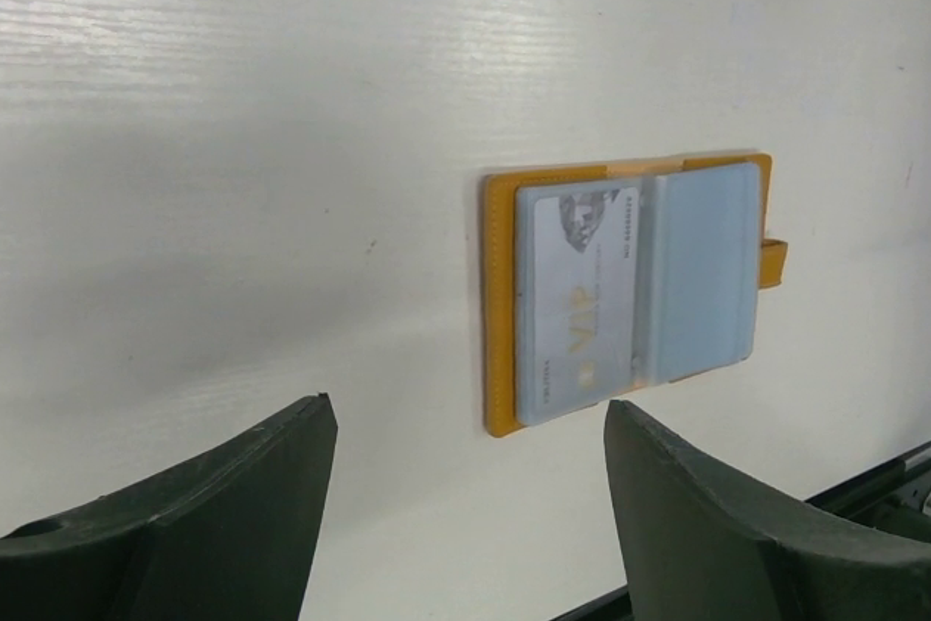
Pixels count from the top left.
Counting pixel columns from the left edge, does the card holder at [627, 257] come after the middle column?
Yes

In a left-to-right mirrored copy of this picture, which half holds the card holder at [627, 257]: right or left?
Left

